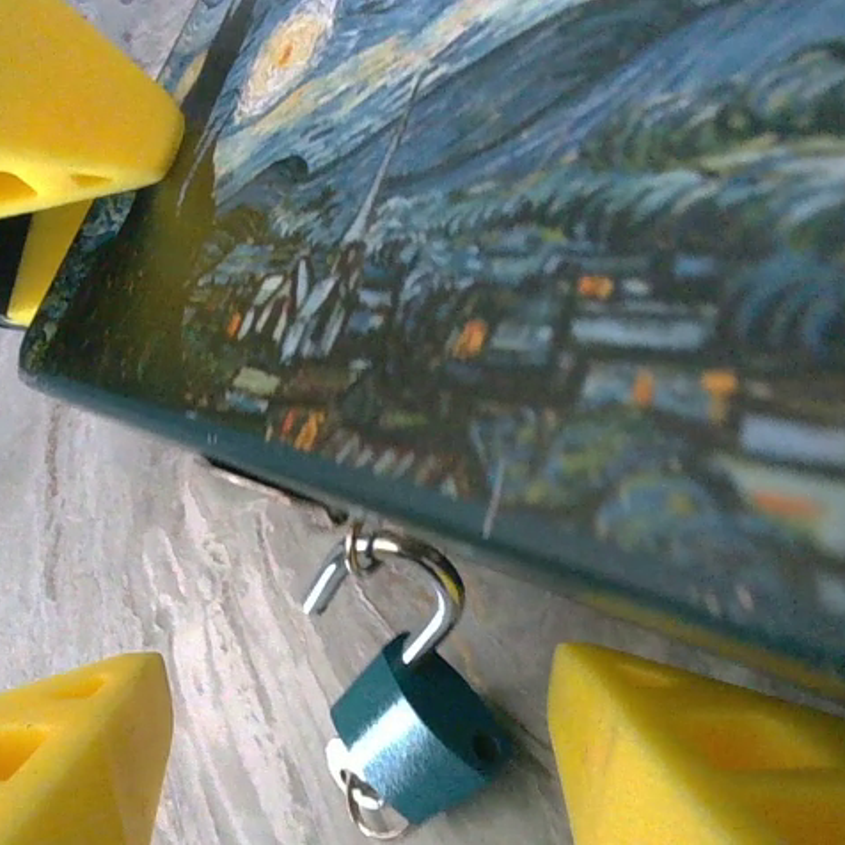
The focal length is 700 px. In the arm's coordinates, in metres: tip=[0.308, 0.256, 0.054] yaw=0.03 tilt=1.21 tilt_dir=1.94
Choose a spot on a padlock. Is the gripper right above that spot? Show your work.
Padlock: pixel (426, 742)
Where the gripper would land: (472, 716)
Offset right in the picture ≈ -0.005 m
Offset up in the picture ≈ -0.004 m
Picture right, in the arm's axes = (cos(yaw), sin(yaw)) = (cos(0.03), sin(0.03)) = (1.000, 0.030)
Picture up, in the arm's axes = (-sin(yaw), cos(yaw)) = (-0.030, 1.000)
Move = offset right × picture right + offset up × picture up = -0.005 × (1.000, 0.030) + (-0.004) × (-0.030, 1.000) = (-0.005, -0.004) m
Goal = tip + move = (0.308, 0.256) + (-0.005, -0.004) = (0.303, 0.252) m
Distance to move = √((-0.005)² + (-0.004)²) = 0.006 m
Lined up (within 0.02 m)? 0.006 < 0.02, so yes
